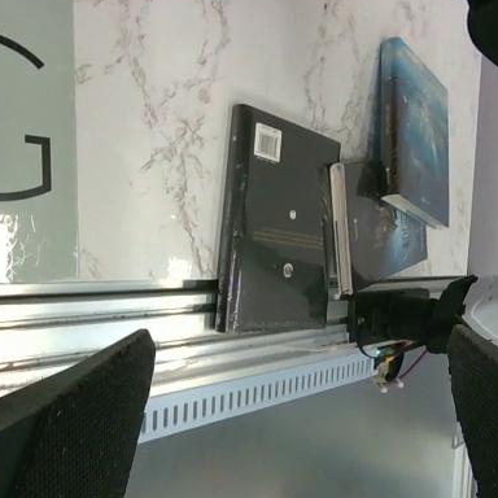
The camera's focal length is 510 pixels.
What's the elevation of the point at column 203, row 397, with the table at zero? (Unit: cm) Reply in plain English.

Its height is 0.0 cm.

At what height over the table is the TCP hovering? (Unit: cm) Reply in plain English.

The tips are 28.7 cm up.

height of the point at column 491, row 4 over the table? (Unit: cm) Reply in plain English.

It's 25.5 cm up.

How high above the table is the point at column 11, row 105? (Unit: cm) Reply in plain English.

It's 2.0 cm up.

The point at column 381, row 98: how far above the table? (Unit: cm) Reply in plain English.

Its height is 1.6 cm.

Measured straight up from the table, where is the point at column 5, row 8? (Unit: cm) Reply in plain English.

Its height is 2.1 cm.

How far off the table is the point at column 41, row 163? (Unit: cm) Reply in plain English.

It's 1.9 cm up.

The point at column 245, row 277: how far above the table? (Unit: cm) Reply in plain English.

Its height is 1.9 cm.

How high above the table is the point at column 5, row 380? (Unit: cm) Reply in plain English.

It's 0.0 cm up.

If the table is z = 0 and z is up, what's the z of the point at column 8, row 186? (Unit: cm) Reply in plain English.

Its height is 1.9 cm.

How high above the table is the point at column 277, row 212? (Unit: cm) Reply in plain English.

Its height is 1.9 cm.

